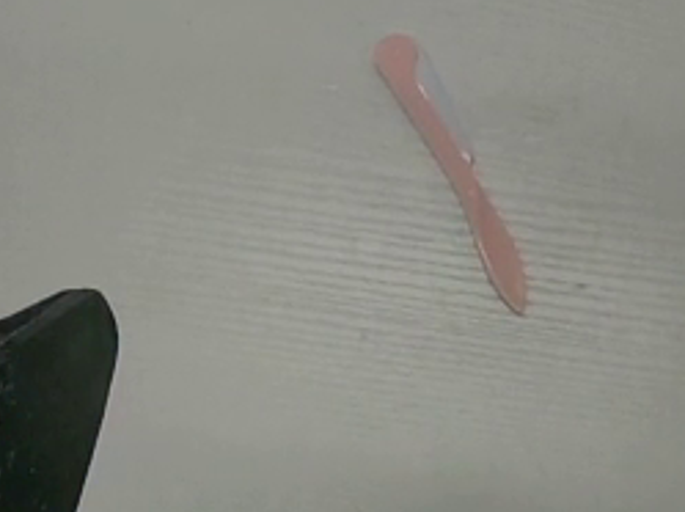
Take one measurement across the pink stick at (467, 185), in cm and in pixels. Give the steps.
Actual size ≈ 10.3 cm
Edge pixels: (387, 36), (527, 295)
Size in pixels = √((527 - 387)² + (295 - 36)²) = 294 px
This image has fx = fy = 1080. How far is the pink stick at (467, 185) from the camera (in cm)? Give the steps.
Distance from the camera = focal length × actual size / size in pixels = 1080 × 10.3 / 294 = 37.8 cm
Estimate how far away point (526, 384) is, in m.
0.36
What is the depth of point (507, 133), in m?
0.37
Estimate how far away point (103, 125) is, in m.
0.37
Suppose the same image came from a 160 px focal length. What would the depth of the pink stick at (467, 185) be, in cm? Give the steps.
Distance from the camera = focal length × actual size / size in pixels = 160 × 10.3 / 294 = 5.6 cm
